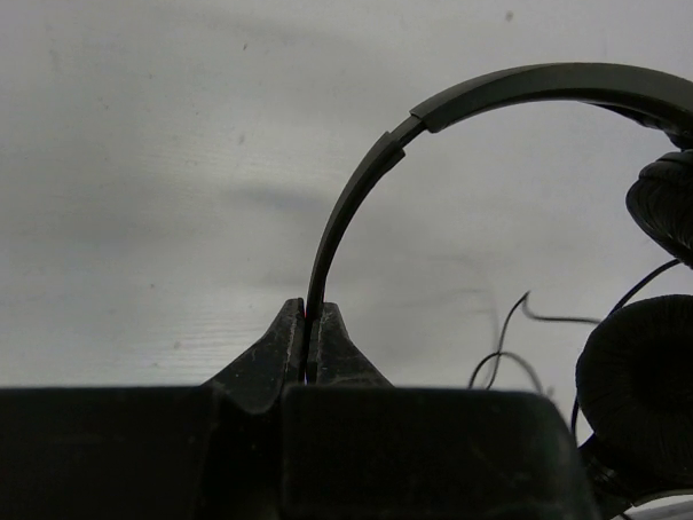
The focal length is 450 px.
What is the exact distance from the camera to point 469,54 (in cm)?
35.4

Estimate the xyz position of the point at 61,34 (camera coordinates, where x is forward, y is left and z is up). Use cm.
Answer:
(26.1, 17.1, 13.5)

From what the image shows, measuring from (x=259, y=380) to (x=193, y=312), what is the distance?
0.784 ft

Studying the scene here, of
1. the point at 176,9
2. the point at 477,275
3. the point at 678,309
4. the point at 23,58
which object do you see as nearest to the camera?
the point at 678,309

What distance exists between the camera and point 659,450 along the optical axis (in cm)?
15.1

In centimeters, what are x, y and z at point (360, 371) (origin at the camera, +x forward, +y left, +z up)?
(8.8, -0.3, -2.2)

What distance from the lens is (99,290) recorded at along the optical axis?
0.927 ft

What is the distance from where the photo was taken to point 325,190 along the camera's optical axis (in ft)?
1.072

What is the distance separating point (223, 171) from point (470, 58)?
21.1 centimetres

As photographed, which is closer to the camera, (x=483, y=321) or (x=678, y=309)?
(x=678, y=309)

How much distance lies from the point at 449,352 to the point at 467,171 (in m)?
0.149

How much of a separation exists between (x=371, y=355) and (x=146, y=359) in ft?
0.541

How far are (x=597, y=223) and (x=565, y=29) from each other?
0.171 meters

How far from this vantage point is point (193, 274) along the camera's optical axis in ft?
0.989

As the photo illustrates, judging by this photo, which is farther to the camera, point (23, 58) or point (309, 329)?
point (23, 58)

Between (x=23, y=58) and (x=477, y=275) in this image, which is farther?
(x=477, y=275)

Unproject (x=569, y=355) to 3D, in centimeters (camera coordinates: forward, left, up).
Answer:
(42.2, -20.7, -8.9)

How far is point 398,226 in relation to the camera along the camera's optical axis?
13.74 inches

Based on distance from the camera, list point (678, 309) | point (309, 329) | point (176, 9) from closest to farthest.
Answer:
1. point (309, 329)
2. point (678, 309)
3. point (176, 9)

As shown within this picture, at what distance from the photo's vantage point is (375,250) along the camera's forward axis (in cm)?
34.5

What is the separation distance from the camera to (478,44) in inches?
14.02

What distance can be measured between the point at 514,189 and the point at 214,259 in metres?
0.251

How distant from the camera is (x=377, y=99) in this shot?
333 millimetres
